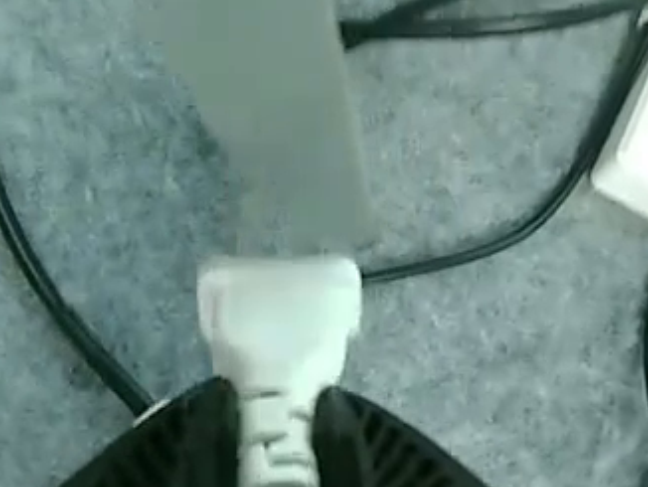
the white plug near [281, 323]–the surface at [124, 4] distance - 14.4cm
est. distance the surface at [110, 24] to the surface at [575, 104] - 13.1cm
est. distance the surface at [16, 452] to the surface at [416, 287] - 10.6cm
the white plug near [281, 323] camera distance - 13.1cm
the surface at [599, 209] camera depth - 24.7cm
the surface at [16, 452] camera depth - 21.3cm
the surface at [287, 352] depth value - 12.8cm
